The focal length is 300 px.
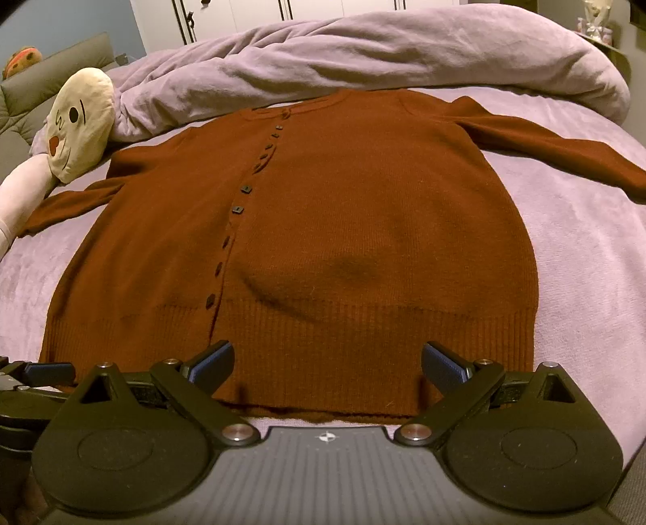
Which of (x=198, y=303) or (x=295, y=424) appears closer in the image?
(x=295, y=424)

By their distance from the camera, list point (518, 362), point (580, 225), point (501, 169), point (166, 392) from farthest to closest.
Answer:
point (501, 169), point (580, 225), point (518, 362), point (166, 392)

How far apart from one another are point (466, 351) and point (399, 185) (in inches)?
5.98

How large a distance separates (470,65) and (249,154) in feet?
1.47

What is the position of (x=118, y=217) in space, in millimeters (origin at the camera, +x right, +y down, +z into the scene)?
(-271, -71, 319)

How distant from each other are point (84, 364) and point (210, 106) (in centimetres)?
55.2

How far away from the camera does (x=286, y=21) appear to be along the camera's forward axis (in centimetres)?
58.0

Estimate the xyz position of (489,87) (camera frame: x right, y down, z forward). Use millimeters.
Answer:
(317, -362, 446)

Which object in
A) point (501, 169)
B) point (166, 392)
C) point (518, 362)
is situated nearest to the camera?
point (166, 392)

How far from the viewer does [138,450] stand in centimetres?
4.2

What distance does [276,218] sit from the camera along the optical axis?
244 millimetres

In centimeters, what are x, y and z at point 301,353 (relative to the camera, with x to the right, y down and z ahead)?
(-1.5, 4.6, 16.8)

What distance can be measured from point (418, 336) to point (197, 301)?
152 millimetres

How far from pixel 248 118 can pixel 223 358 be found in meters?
0.47

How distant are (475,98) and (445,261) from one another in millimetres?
404

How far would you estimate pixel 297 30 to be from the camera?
1.791 ft

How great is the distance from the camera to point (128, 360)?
182mm

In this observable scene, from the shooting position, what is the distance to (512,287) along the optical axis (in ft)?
0.56

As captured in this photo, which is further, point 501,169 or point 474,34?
point 474,34

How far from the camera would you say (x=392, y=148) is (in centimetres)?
29.9

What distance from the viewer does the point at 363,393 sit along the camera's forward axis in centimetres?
15.4

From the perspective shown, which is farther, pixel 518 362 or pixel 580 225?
pixel 580 225

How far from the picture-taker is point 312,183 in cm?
27.5
